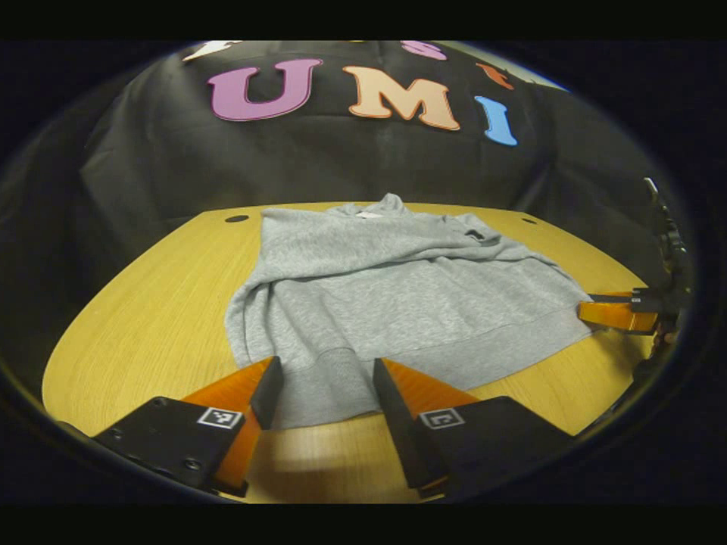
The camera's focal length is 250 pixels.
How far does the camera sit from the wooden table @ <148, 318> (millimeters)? 162 mm.
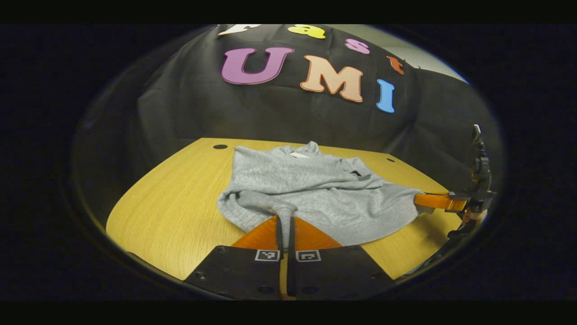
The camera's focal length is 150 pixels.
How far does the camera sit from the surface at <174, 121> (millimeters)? 495 mm.
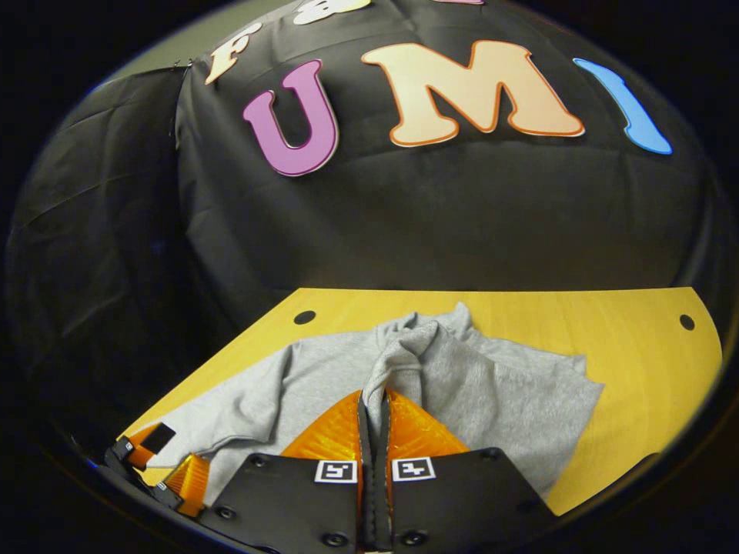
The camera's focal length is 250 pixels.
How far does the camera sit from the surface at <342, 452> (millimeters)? 70 mm.
